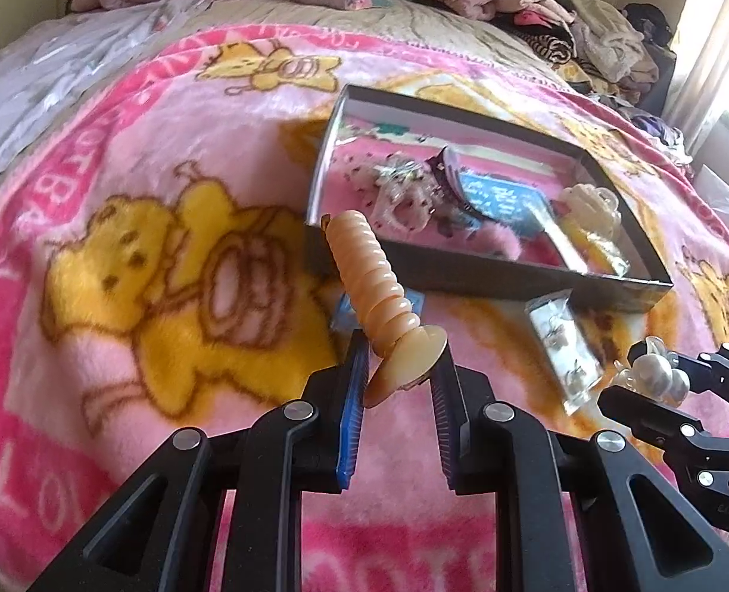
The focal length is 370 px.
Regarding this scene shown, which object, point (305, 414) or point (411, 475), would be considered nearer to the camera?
point (305, 414)

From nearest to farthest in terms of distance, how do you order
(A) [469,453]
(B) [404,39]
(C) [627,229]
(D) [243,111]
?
(A) [469,453] < (C) [627,229] < (D) [243,111] < (B) [404,39]

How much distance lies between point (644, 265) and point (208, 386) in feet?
1.18

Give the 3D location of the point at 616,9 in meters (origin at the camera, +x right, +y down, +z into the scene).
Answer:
(1.473, -1.669, 1.275)

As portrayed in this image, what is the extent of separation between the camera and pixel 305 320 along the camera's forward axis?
209 mm

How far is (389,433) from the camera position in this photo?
17.9 cm

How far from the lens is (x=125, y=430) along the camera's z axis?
13.4 cm

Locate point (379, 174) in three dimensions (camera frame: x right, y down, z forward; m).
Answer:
(0.010, -0.086, 0.252)

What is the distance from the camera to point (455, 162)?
0.987 ft

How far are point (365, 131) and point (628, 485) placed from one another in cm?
36.5

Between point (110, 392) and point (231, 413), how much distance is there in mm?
62

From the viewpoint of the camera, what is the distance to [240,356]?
0.609 feet

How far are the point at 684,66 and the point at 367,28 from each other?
1.64 m

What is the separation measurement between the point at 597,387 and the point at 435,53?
700mm

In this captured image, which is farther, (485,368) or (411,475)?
(485,368)

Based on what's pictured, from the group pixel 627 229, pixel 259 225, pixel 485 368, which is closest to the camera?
pixel 485 368

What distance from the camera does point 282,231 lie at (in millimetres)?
249

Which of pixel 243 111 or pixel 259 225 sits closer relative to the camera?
pixel 259 225

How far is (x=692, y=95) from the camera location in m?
1.01

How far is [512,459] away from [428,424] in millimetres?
128

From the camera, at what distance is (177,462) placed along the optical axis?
6.5cm

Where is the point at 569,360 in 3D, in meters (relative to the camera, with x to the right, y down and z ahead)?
(0.127, 0.043, 0.203)

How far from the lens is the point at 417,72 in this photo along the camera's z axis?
514 mm
